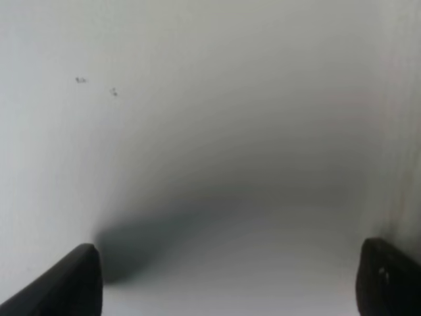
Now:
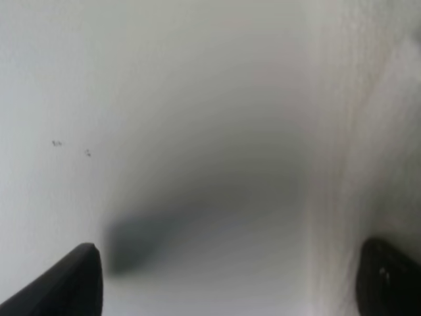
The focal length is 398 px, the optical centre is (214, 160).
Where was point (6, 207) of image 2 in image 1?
[32, 154]
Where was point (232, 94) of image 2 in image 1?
[277, 33]
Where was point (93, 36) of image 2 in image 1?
out of view
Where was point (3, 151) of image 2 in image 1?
[28, 94]
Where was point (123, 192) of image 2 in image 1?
[154, 142]
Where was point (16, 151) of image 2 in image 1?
[42, 94]
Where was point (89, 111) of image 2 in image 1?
[119, 51]
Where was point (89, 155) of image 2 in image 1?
[118, 100]
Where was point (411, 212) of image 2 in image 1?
out of view
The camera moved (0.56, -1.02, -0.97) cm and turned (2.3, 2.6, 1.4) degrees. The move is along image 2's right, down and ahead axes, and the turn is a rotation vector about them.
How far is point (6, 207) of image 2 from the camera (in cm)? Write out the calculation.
Same point in image 1: (32, 154)
Lens distortion: small
With the camera's turn undone = (32, 154) rotated by (-2.3, -2.6, -1.4) degrees = (10, 175)
Disparity in y = 175 - 207 = -32 px
Pixels from centre = 175 - 160 = 15 px
Depth = (focal length × move down - pixels from centre × move ahead) / disparity = (398 × (-1.02) - 15 × (-0.97)) / (-32) = (-405.96 - (-14.55)) / (-32) = -391.41 / (-32) = 12.2 cm
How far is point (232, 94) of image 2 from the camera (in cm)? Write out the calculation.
Same point in image 1: (277, 33)
Lens distortion: small
With the camera's turn undone = (277, 33) rotated by (-2.3, -2.6, -1.4) degrees = (255, 50)
Disparity in y = 50 - 94 = -44 px
Pixels from centre = 50 - 160 = -110 px
Depth = (focal length × move down - pixels from centre × move ahead) / disparity = (398 × (-1.02) - (-110) × (-0.97)) / (-44) = (-405.96 - 106.7) / (-44) = -512.66 / (-44) = 11.7 cm
